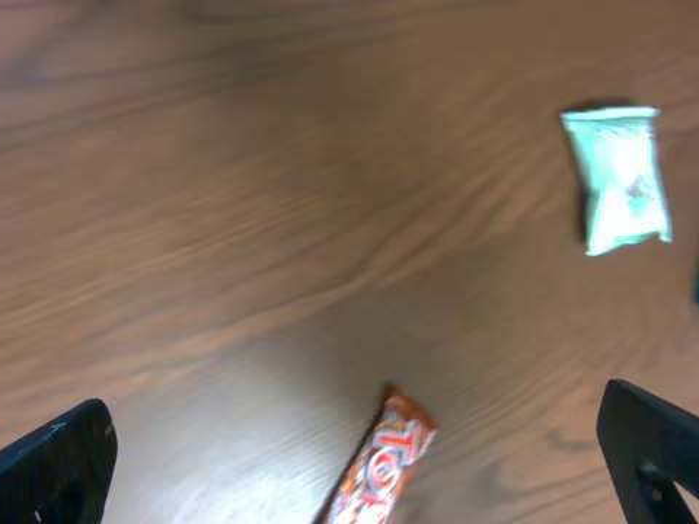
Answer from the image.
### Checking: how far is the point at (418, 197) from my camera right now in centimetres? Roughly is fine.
I'd say 40 cm.

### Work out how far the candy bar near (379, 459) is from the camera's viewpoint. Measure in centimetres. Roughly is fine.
It's about 37 cm away.

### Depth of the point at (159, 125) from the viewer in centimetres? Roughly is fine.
I'd say 35 cm.

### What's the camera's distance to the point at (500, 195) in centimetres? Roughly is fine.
That's 41 cm.

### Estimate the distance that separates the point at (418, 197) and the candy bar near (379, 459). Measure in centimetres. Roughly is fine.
That's roughly 21 cm.

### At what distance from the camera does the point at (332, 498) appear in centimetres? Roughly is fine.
About 37 cm.

